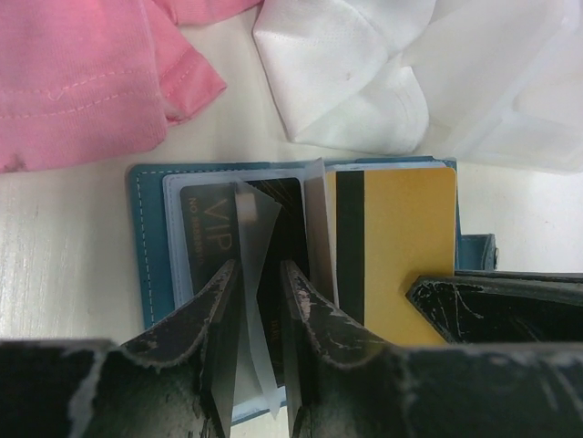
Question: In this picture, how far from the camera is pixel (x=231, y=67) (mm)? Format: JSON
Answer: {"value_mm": 159}

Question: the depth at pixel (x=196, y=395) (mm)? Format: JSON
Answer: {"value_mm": 62}

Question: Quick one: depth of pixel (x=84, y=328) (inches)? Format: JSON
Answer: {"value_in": 5.1}

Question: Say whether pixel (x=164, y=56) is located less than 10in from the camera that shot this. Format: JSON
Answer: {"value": true}

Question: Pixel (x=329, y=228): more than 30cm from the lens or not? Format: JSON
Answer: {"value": false}

